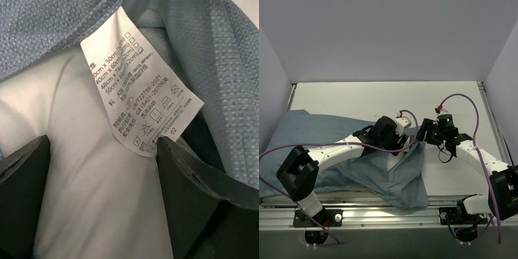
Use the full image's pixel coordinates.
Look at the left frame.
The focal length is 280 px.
Lengthwise, the printed care tag seen at [136, 102] comes in at around 7 centimeters.
The vector from the white pillow seen at [93, 199] to the printed care tag seen at [136, 102] has a length of 5 centimeters.
The width across the printed care tag seen at [136, 102] works out to 4 centimeters.
